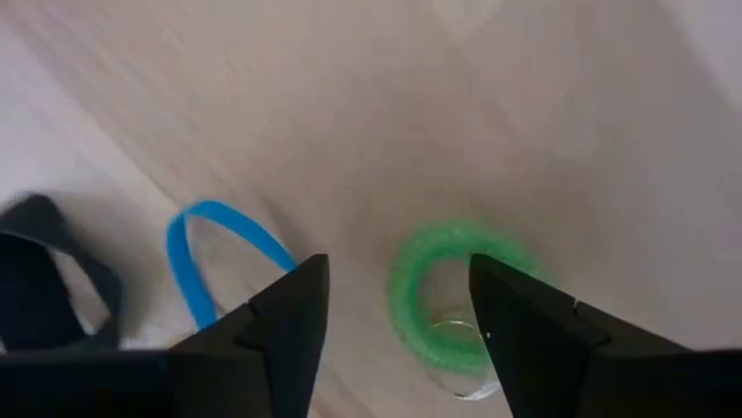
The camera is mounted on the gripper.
Prompt: Find the depth of the black clip at (48, 285). Answer in millimetres. Answer in a sentence.
Response: The z-distance from the camera to the black clip at (48, 285) is 120 mm.

Prompt: In the photo, does the black clip at (48, 285) appear to the left of the hand?
Response: Yes

